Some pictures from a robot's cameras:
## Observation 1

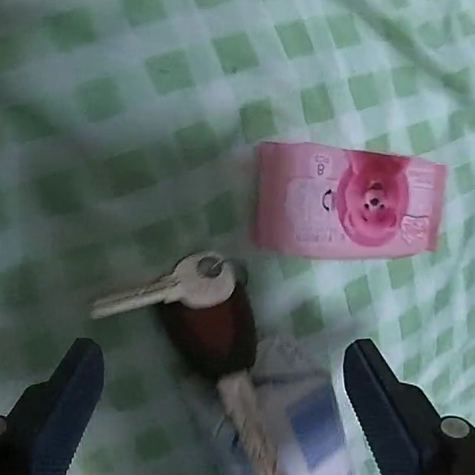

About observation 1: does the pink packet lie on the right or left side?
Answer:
right
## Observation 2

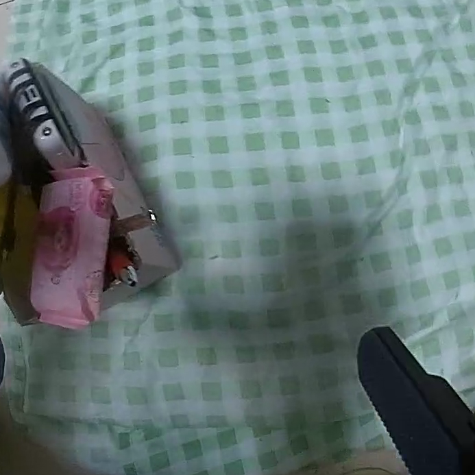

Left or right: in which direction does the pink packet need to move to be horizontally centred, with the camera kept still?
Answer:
right
